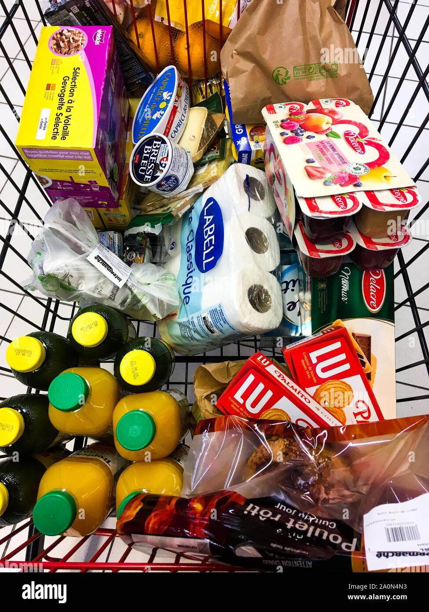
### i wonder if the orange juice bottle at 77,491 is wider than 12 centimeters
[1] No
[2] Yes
[1]

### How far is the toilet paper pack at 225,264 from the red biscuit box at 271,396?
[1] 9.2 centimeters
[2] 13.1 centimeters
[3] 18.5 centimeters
[3]

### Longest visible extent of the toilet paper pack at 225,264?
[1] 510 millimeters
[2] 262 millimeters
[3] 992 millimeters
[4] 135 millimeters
[2]

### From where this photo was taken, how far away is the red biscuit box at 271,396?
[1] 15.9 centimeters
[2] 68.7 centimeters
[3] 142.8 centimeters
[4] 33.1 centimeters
[2]

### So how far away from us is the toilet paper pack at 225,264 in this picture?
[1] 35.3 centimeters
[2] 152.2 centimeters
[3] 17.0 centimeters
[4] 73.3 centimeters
[4]

